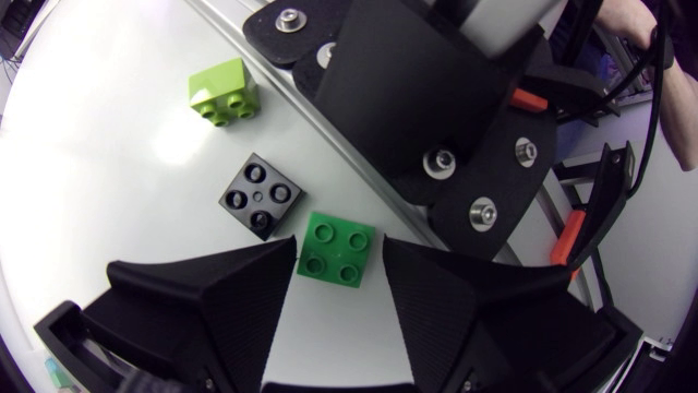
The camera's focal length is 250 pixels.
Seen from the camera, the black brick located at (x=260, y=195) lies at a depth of 11.5 cm.
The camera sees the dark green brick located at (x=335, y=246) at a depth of 11.3 cm.
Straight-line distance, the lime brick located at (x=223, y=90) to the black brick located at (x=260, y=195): 5.6 cm.
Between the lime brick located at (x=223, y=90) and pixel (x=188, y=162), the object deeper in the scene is pixel (x=188, y=162).
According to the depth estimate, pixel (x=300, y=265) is 11.2 cm from the camera.
